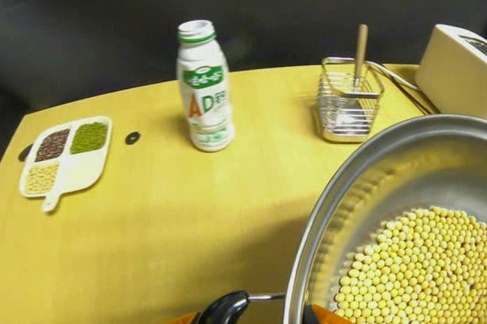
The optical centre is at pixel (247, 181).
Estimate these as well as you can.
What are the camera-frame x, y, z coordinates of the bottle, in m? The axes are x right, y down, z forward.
[-0.048, -0.126, 0.324]
